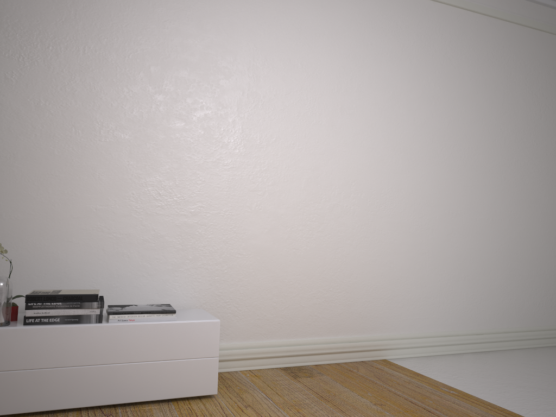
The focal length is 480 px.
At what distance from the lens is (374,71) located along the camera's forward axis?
12.3 feet

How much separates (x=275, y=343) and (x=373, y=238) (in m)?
1.08

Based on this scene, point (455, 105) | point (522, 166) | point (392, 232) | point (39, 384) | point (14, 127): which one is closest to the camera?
point (39, 384)

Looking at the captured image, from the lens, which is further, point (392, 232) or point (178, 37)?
point (392, 232)

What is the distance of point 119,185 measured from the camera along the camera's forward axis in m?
2.96

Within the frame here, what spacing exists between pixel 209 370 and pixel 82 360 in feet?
2.09

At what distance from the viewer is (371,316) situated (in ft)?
11.9

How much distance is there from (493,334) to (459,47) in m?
2.45

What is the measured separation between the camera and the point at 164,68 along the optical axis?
3110mm

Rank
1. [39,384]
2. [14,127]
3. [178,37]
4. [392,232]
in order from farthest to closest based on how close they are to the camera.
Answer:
[392,232]
[178,37]
[14,127]
[39,384]

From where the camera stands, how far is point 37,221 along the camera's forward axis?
2.77 m

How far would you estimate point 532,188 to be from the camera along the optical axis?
4352 millimetres

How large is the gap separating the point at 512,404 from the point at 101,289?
2.47 m

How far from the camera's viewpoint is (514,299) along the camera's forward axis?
419 centimetres

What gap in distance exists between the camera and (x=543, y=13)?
178 inches

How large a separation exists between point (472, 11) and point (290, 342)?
3180 mm

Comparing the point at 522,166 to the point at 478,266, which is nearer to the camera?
the point at 478,266

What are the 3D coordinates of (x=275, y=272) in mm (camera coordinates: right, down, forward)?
(-150, 442, 3332)

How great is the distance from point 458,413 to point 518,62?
3.25 metres

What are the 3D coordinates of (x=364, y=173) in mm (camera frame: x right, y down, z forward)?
(513, -271, 3661)

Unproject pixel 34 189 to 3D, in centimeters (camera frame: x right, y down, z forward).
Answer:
(-152, -11, 278)

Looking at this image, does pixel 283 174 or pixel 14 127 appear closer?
pixel 14 127

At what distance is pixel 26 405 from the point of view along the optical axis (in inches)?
88.7
